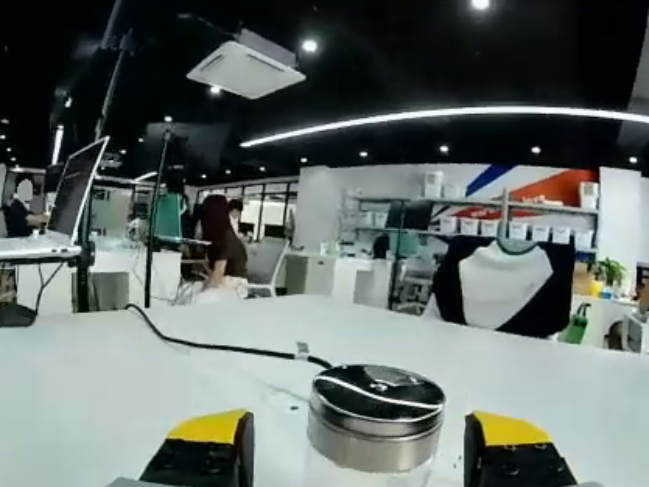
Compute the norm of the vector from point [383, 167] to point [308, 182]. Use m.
1.34

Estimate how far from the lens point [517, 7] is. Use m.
1.75

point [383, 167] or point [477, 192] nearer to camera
point [477, 192]

